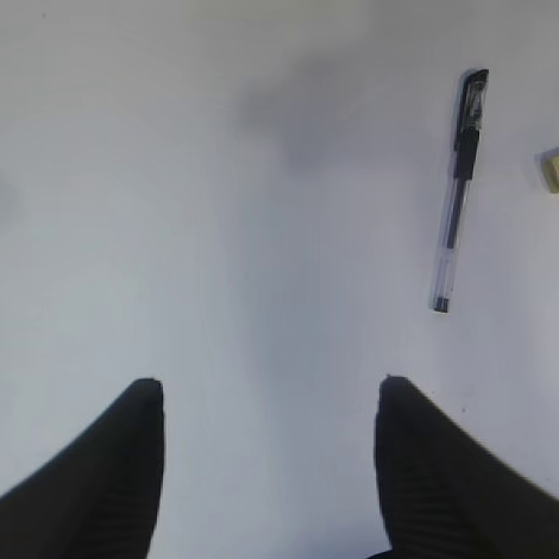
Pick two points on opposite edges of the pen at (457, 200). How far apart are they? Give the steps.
Real size ≈ 14.9 cm
Edges: (442, 311), (476, 71)
Size in the image = √((476 − 442)² + (311 − 71)²) = 242 px
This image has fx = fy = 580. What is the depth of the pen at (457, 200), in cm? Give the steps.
Distance from the camera = focal length × real size / size in the image = 580 × 14.9 / 242 = 35.7 cm
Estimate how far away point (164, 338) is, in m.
0.340
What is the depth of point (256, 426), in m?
0.348
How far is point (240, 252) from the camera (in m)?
0.346
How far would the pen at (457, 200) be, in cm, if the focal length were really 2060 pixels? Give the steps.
Distance from the camera = focal length × real size / size in the image = 2060 × 14.9 / 242 = 126.8 cm
